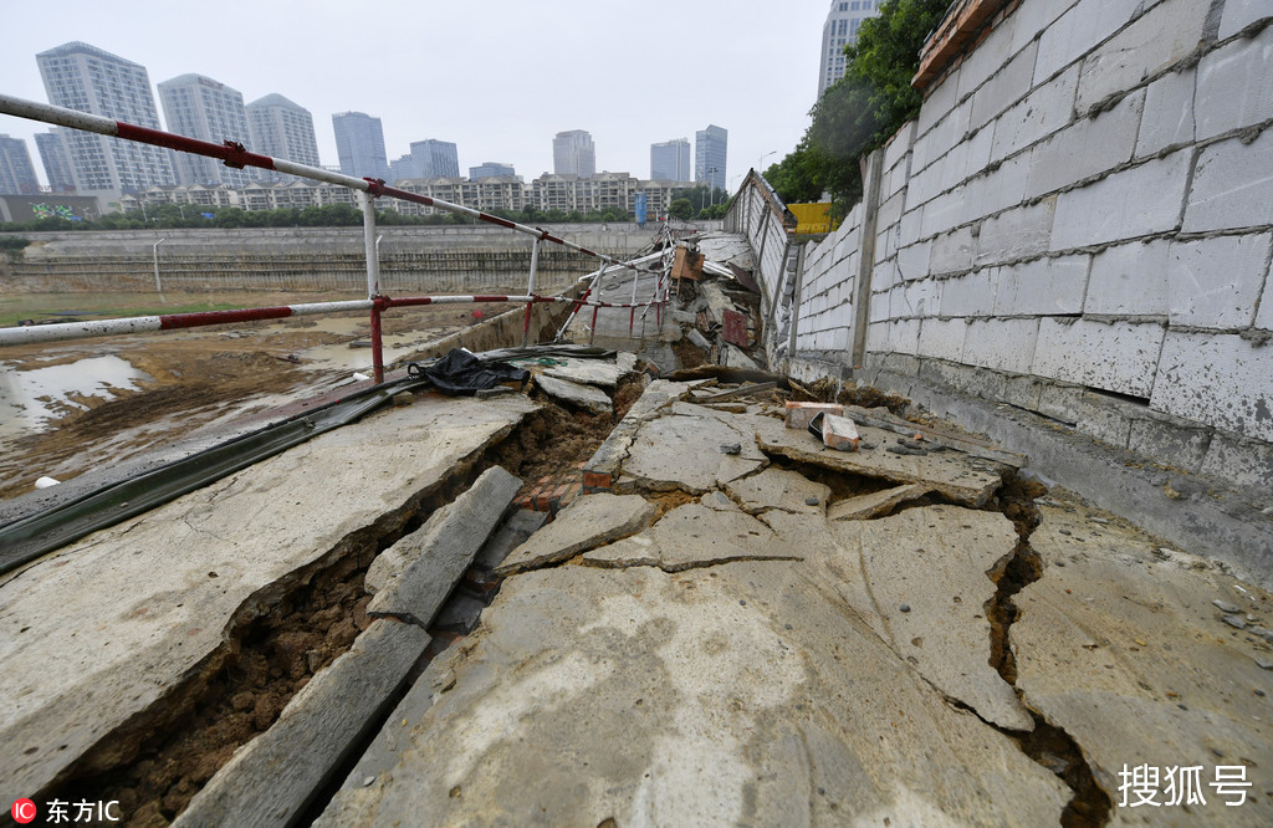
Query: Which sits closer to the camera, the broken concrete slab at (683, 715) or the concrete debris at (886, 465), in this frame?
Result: The broken concrete slab.
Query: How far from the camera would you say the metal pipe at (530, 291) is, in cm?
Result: About 461.6 centimeters.
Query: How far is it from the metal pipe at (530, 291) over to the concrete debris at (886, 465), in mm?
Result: About 3125 millimeters.
